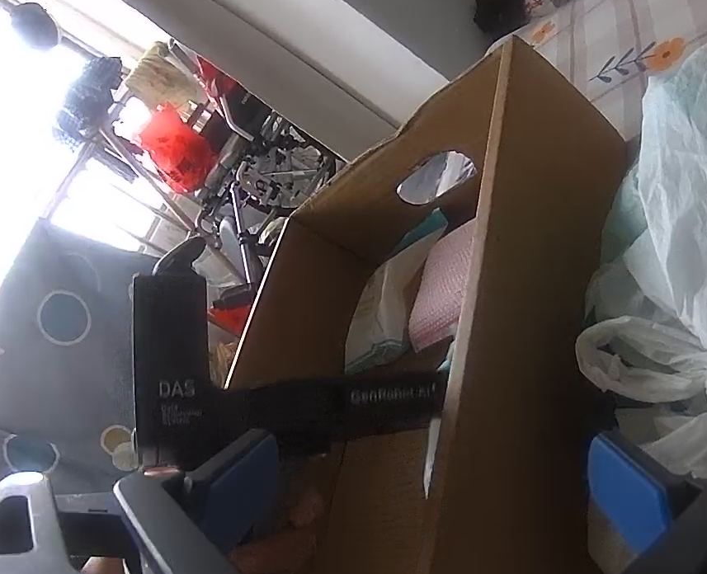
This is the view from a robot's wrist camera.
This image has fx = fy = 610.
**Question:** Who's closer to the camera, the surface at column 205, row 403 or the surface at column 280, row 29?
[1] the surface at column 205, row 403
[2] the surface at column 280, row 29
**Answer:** [1]

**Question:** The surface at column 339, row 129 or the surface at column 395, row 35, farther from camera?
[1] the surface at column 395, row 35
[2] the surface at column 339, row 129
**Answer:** [2]

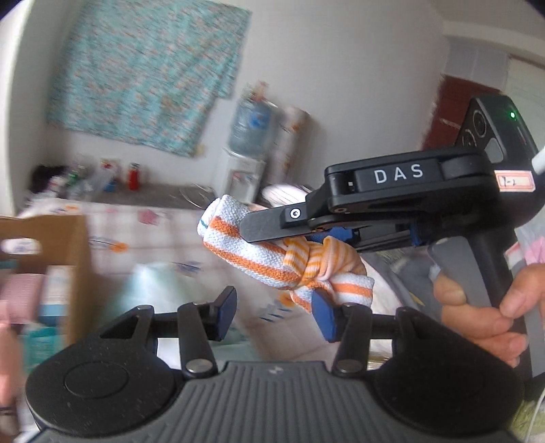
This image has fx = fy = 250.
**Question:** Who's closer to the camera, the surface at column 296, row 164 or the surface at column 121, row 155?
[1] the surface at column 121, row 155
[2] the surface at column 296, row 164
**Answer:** [1]

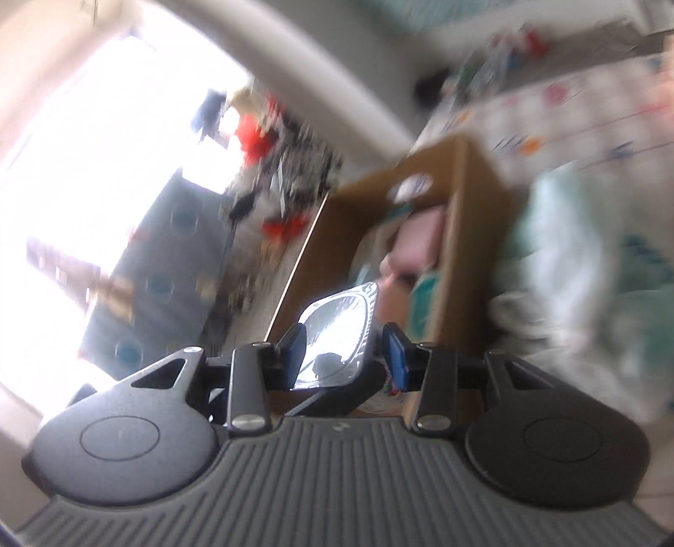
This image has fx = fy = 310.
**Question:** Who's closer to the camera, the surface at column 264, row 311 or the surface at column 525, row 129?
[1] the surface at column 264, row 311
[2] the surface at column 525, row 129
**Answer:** [2]

